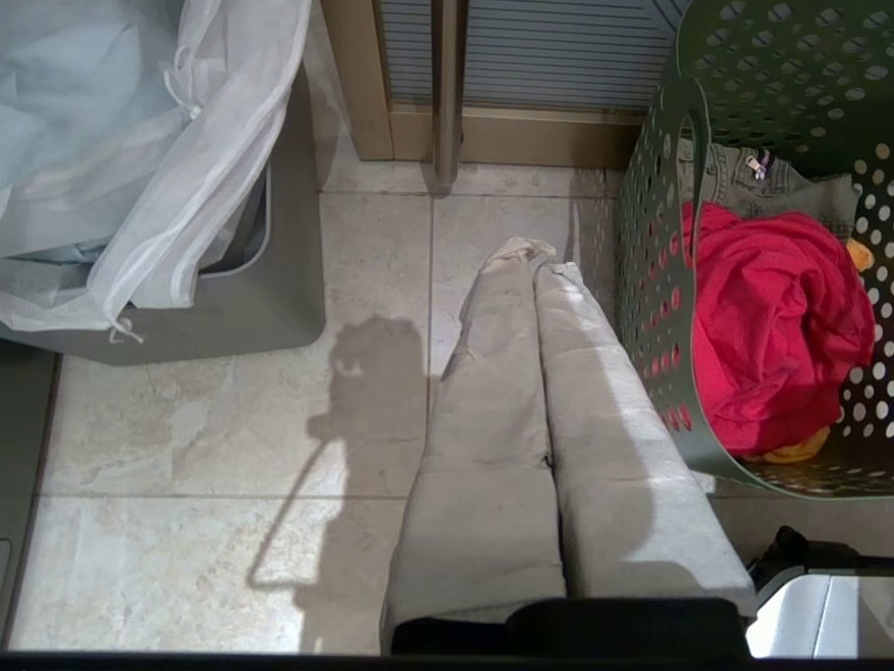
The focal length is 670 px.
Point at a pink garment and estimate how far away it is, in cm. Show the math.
Location: (784, 310)
Endpoints: (778, 448), (790, 212)
Size in pixels = sqrt((790 - 778)**2 + (448 - 212)**2) = 236 px
Physical size ~ 21.2 cm
Depth = focal length * physical size / size in pixels = 670 * 21.2 / 236 = 60.2 cm
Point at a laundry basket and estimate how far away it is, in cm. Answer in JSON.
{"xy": [884, 78], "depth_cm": 58.3}
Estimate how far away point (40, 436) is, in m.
0.680
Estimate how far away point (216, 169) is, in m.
0.367
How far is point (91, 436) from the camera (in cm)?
69.8
